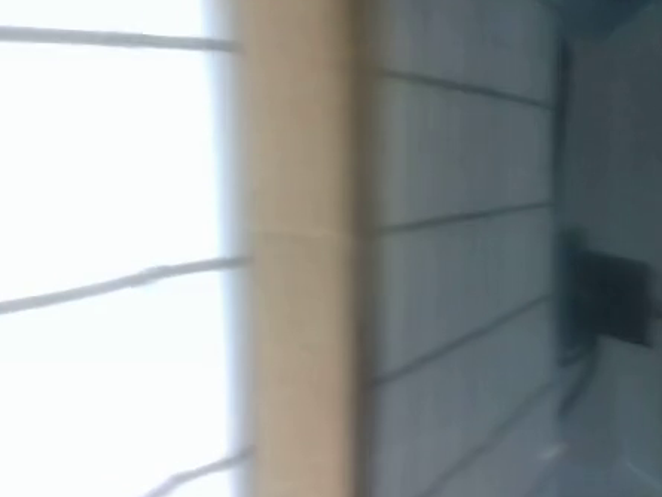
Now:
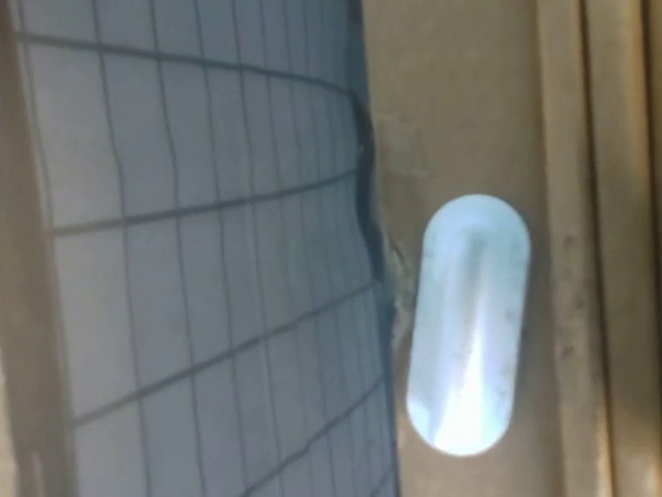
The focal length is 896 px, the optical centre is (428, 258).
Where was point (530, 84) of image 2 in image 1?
out of view
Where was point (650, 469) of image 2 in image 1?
out of view
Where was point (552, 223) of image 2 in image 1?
out of view
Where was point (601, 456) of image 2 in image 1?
out of view
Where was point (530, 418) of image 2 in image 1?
out of view
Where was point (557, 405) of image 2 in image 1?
out of view
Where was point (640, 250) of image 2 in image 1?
out of view
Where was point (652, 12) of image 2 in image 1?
out of view
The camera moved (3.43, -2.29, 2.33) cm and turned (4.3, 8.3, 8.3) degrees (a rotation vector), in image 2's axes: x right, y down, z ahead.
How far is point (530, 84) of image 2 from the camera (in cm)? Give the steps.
Same point in image 1: out of view, so can't triangulate
Depth ~ 12.8 cm
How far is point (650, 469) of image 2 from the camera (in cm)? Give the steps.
Same point in image 1: out of view, so can't triangulate
Depth ~ 13.2 cm
